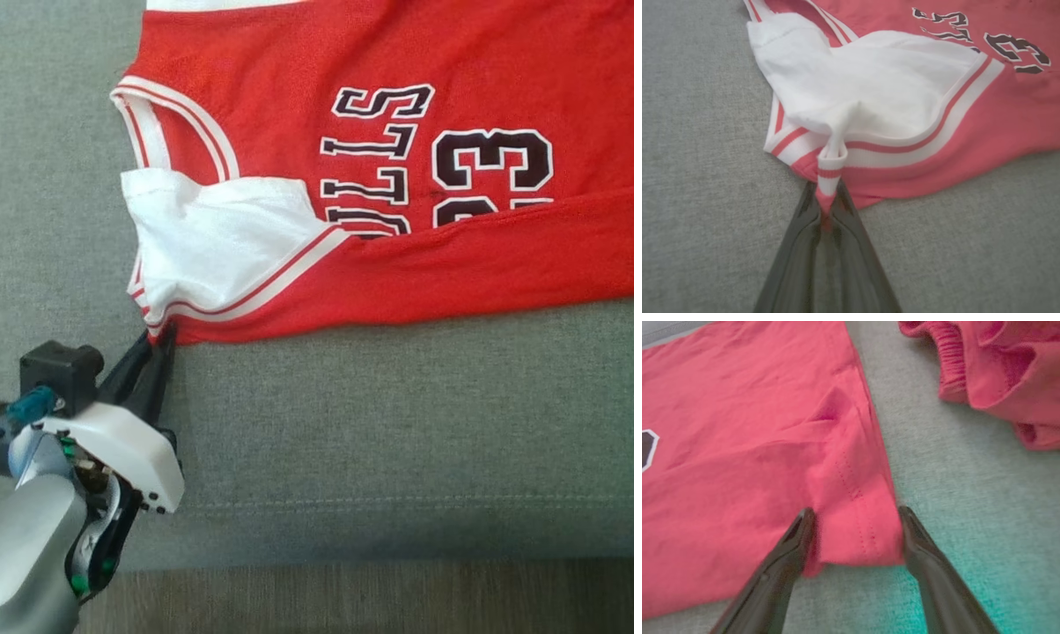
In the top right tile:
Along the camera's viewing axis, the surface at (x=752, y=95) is 11cm out.
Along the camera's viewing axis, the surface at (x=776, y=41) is 12cm out.
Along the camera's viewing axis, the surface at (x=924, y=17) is 21cm out.
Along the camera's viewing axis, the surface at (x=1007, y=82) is 15cm out.
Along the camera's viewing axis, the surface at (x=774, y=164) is 10cm out.
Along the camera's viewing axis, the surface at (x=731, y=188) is 9cm out.
